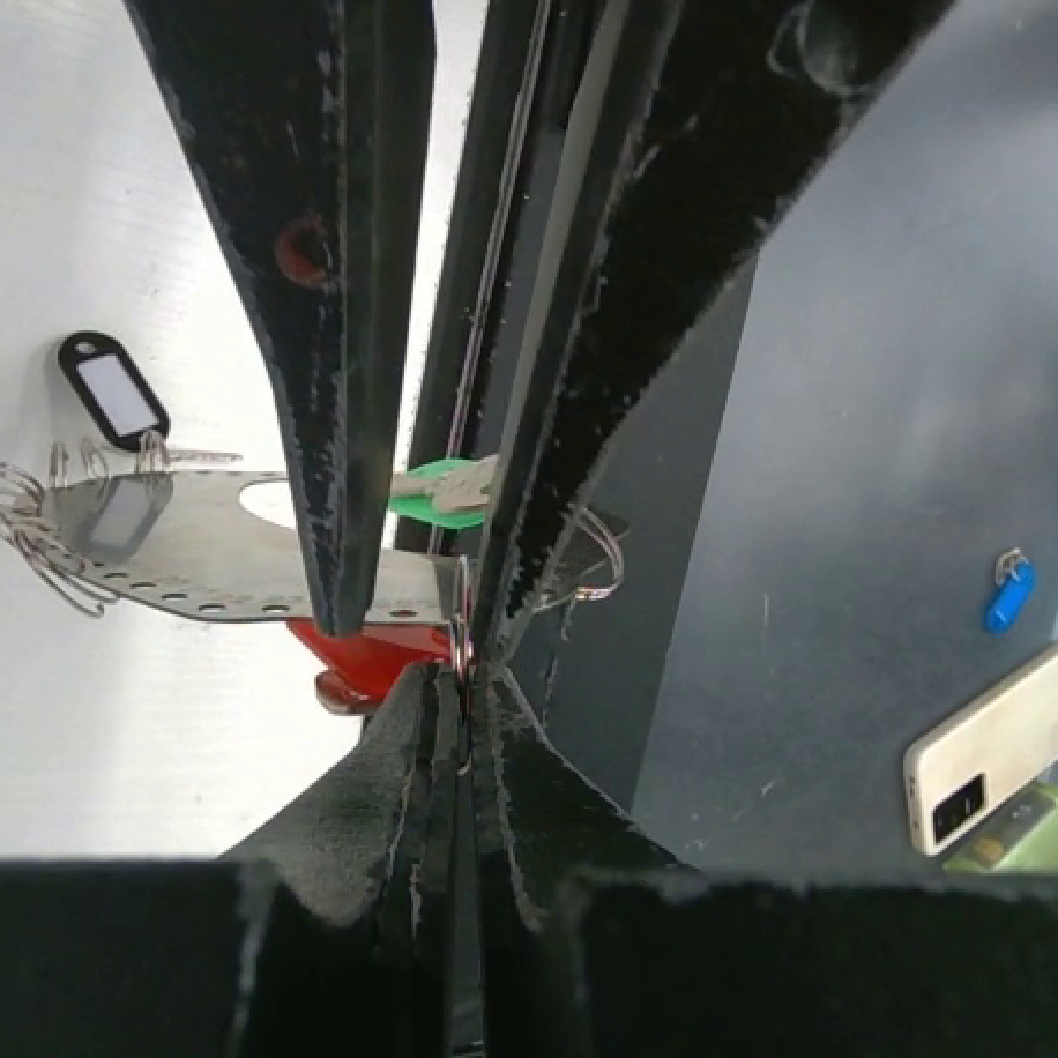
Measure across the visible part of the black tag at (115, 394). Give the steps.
Physical size ≈ 4.1 cm
Opposite edges: (76, 333), (144, 440)
Size in the image = √((144 - 76)² + (440 - 333)²) = 127 px
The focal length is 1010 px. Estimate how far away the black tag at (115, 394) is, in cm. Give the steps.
Depth = focal length × physical size / size in the image = 1010 × 4.1 / 127 = 32.6 cm
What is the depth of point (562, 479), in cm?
9.6
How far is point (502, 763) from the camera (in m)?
0.102
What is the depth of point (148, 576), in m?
0.167
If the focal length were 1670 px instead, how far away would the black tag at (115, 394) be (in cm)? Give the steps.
Depth = focal length × physical size / size in the image = 1670 × 4.1 / 127 = 53.9 cm
